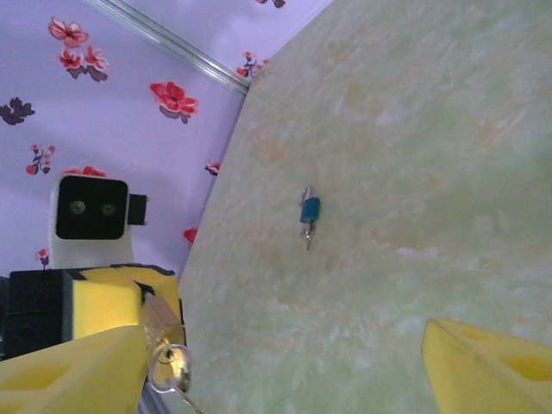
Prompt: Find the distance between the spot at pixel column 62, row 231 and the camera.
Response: The camera is 20.6 cm from the spot at pixel column 62, row 231.

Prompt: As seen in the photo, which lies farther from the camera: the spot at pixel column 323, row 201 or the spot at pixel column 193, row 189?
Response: The spot at pixel column 193, row 189 is deeper.

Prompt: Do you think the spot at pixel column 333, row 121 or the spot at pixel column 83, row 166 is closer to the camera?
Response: The spot at pixel column 333, row 121, I think.

